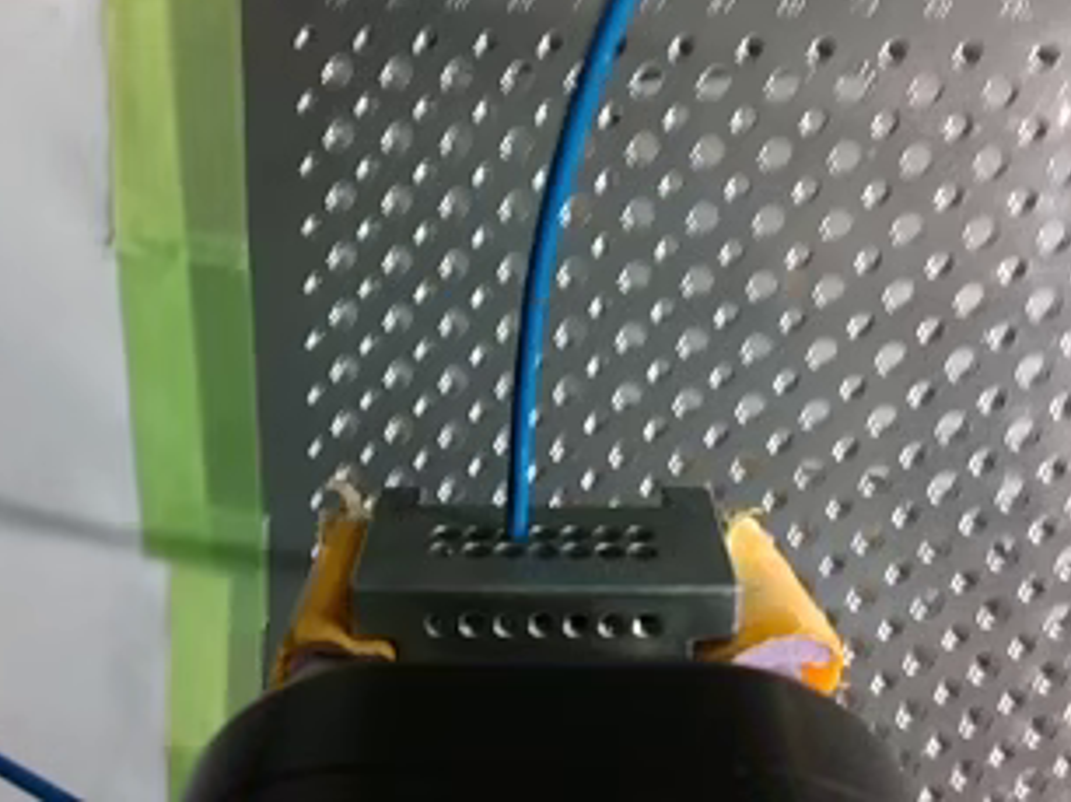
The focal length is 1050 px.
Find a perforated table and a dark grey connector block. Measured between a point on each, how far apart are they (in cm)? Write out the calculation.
Perforated table: at (915, 313), depth ~ 31.7 cm
Dark grey connector block: at (544, 597), depth ~ 11.6 cm
Offset across the image ~ 12.5 cm
Depth offset = 31.7 - 11.6 = 20.1 cm
Distance = sqrt(offset across the image**2 + depth offset**2) = sqrt(12.5**2 + 20.1**2) = 23.7 cm
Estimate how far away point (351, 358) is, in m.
0.365
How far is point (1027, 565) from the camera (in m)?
0.330
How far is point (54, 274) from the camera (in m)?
0.384
